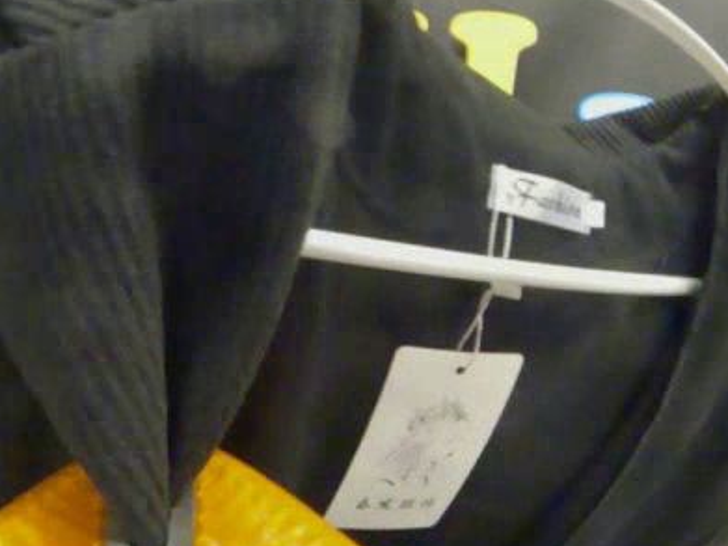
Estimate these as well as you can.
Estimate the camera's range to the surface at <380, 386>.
0.198 meters, roughly.
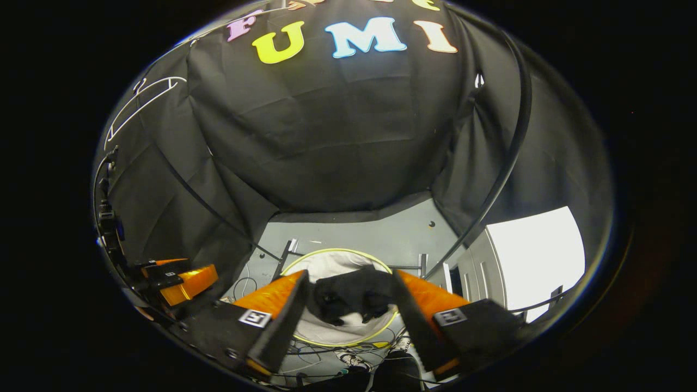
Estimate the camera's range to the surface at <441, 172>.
0.995 meters, roughly.
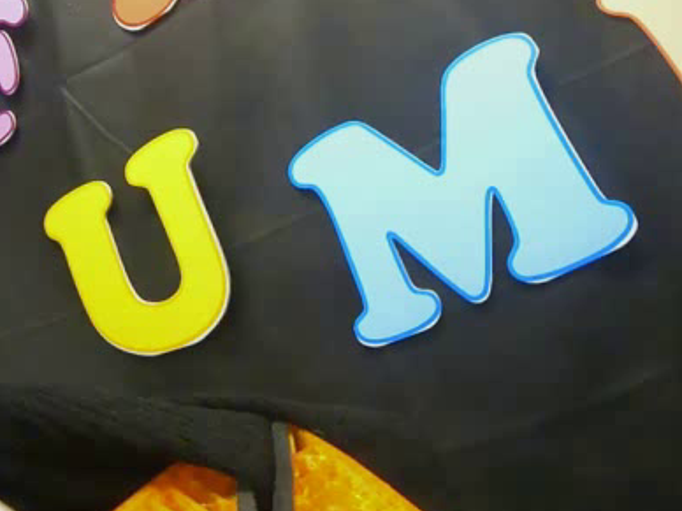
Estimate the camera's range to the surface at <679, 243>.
0.516 meters, roughly.
